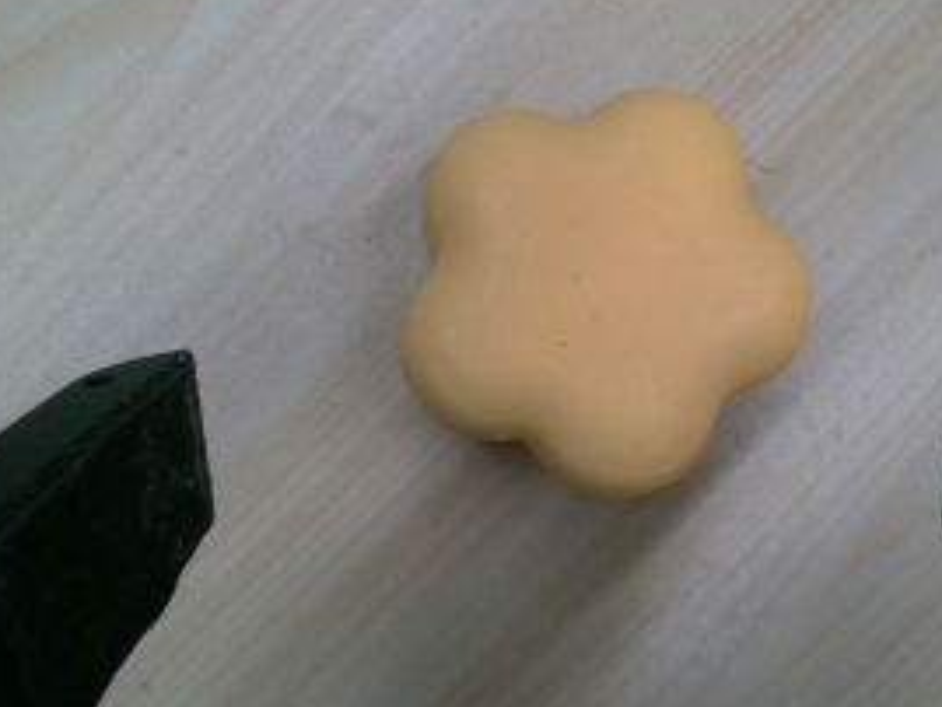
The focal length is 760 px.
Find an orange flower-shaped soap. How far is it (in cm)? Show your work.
Position in the image: (611, 309)
Edge pixels: (580, 485), (641, 91)
Apparent span = sqrt((641 - 580)^2 + (485 - 91)^2) = 399 px
True span ≈ 6.2 cm
Depth = focal length * true span / apparent span = 760 * 6.2 / 399 = 11.8 cm
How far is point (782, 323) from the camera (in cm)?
11.5
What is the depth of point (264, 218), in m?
0.144
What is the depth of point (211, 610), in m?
0.139
